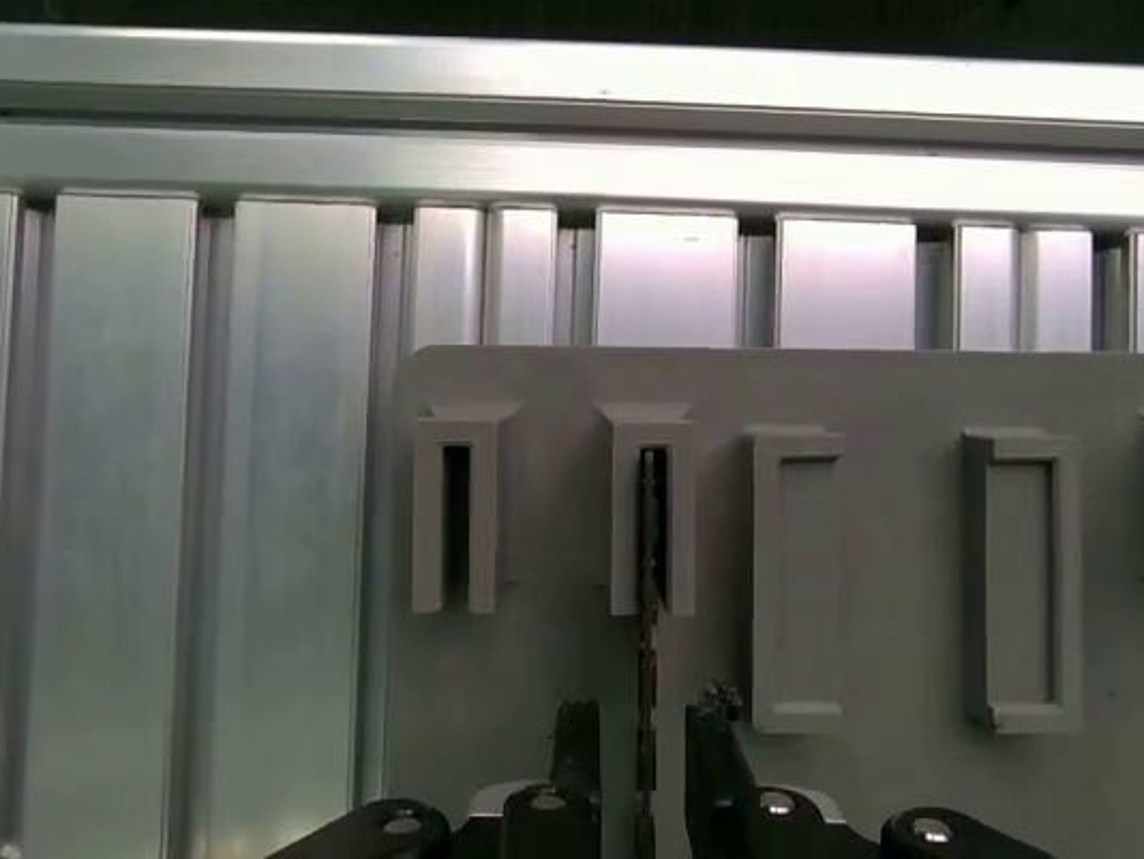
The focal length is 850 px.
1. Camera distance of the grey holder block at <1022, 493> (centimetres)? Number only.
16.9
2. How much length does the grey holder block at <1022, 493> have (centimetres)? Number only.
6.0
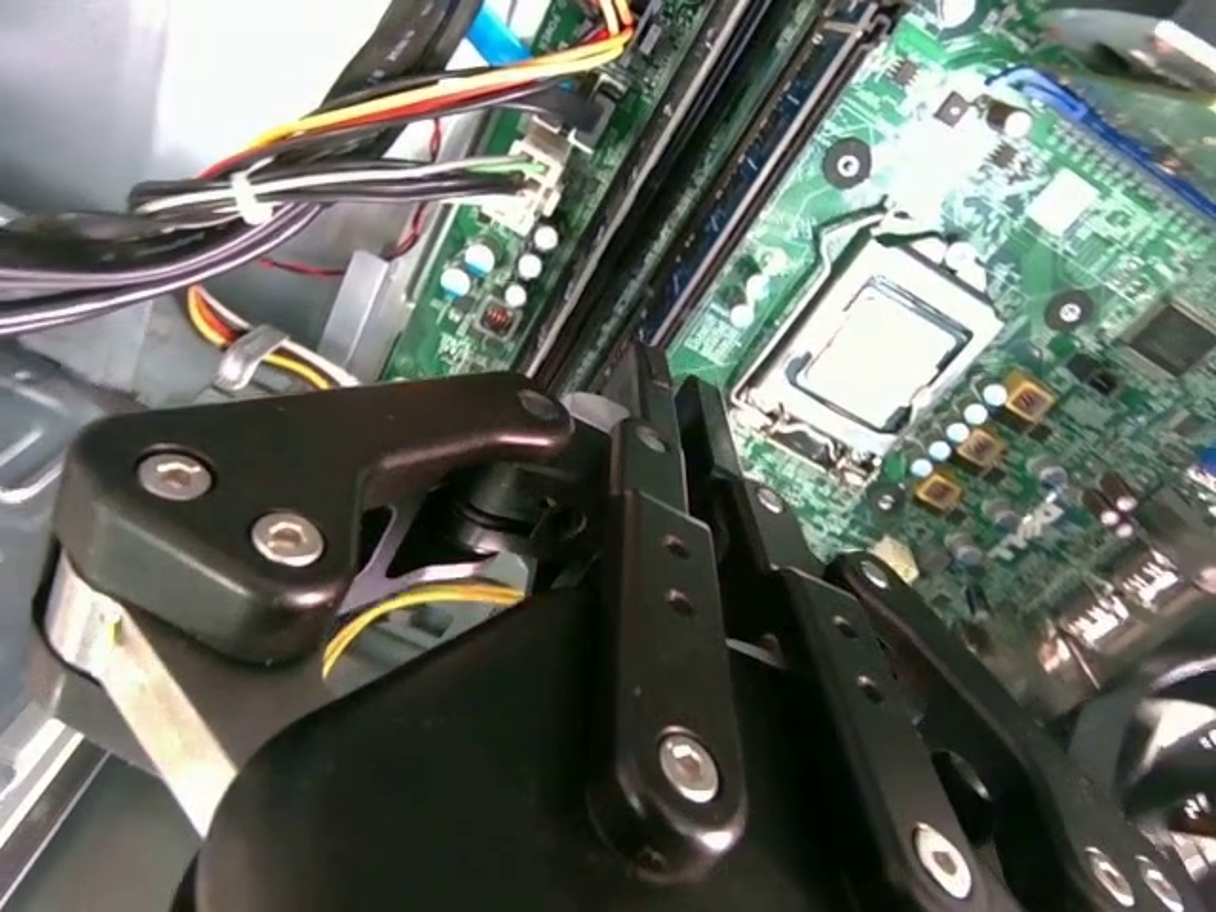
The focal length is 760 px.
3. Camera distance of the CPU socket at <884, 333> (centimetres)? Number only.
20.3
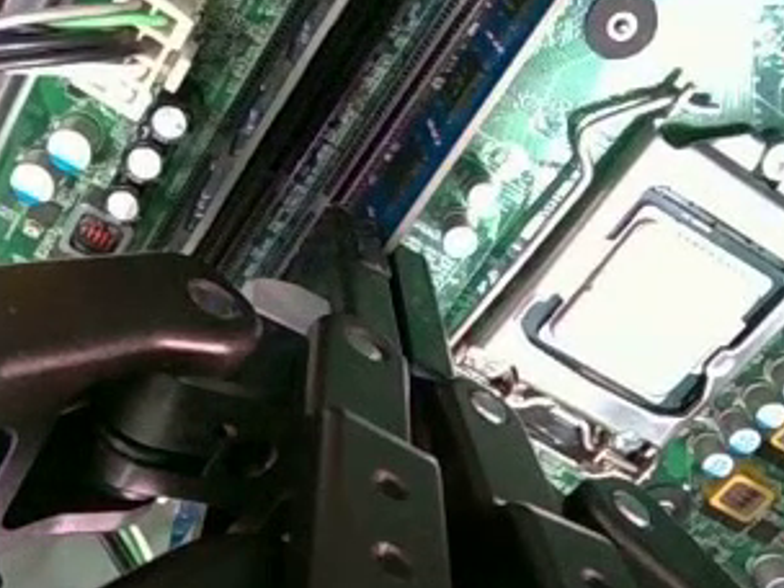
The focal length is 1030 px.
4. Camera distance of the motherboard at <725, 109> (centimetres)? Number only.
17.5
